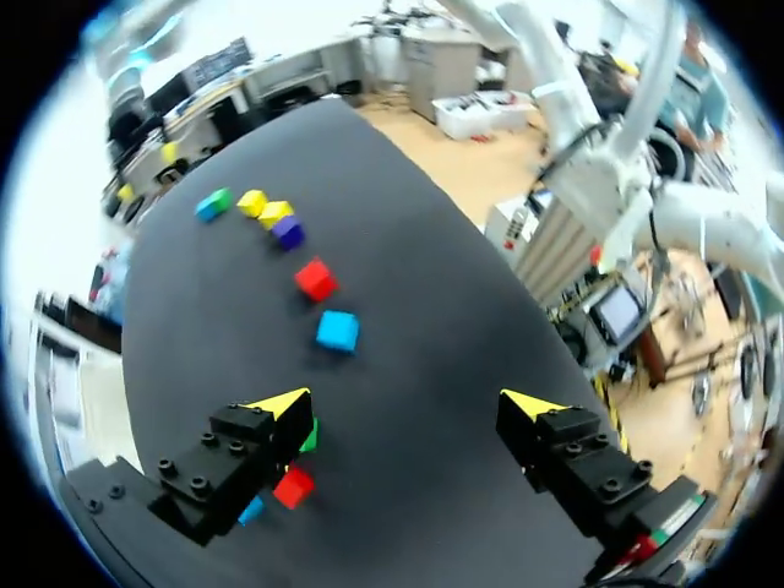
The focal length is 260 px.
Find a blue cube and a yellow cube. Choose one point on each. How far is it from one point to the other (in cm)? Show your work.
Blue cube: at (338, 327), depth ≈ 23.8 cm
Yellow cube: at (282, 208), depth ≈ 31.4 cm
Gap in the image plane ≈ 18.7 cm
Depth gap = 31.4 - 23.8 = 7.6 cm
Total distance = √(gap in the image plane² + depth gap²) = √(18.7² + 7.6²) = 20.2 cm
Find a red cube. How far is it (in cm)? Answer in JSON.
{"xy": [314, 278], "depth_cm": 26.2}
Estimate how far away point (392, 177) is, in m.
0.363
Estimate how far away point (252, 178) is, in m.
0.405
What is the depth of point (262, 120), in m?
1.585
